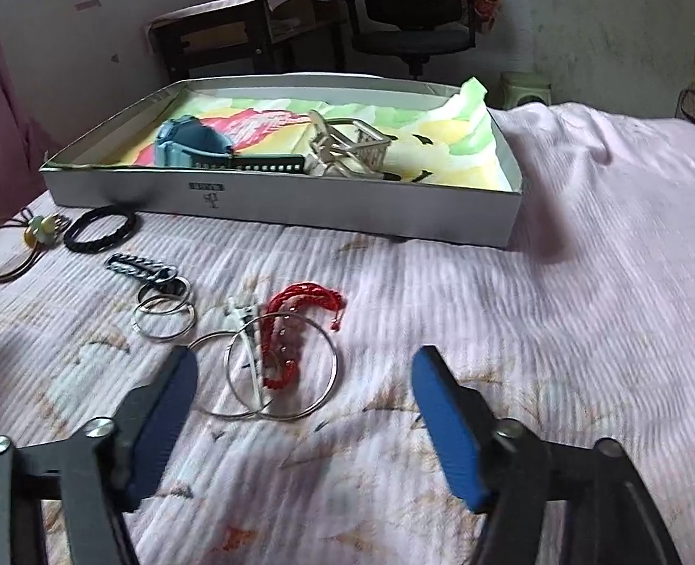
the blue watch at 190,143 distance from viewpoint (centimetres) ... 24.3
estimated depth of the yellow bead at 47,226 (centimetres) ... 19.4
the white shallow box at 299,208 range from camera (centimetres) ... 20.9
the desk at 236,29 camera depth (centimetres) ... 85.4
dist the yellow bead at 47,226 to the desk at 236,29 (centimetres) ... 94.7
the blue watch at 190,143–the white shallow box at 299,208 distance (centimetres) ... 10.9
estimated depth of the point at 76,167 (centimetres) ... 20.9
